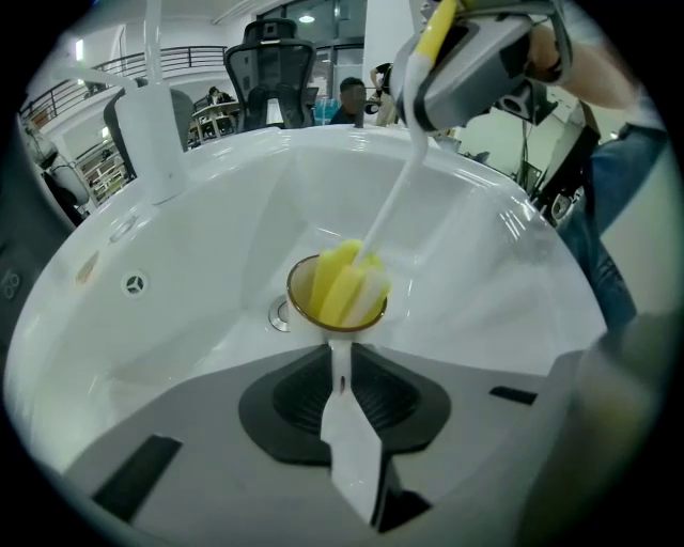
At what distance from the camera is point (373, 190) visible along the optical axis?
0.749 feet

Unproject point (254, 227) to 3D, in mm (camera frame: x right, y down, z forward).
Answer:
(-117, -58, 204)

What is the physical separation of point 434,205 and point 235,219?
27.2 cm

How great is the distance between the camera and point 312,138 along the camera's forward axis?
22.5 centimetres

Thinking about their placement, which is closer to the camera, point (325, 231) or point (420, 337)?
point (420, 337)

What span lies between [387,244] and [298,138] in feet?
0.79

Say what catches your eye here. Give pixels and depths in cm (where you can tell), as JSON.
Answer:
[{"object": "brush", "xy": [347, 281]}, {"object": "cup", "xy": [297, 306], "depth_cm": 11.4}]

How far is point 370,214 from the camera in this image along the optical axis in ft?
0.82

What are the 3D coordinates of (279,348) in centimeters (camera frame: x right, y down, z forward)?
(-7.6, 10.1, 18.5)

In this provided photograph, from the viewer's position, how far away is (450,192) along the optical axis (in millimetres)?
189

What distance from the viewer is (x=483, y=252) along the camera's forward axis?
14.5 centimetres

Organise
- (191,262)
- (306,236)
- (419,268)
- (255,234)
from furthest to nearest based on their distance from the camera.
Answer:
(306,236), (419,268), (255,234), (191,262)

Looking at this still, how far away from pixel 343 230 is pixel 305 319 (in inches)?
8.01

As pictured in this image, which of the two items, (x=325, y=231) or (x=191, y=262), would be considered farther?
(x=325, y=231)

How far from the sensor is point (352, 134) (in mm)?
220

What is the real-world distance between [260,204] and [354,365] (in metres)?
0.22

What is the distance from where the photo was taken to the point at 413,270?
251 millimetres

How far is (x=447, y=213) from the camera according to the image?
20.2 centimetres
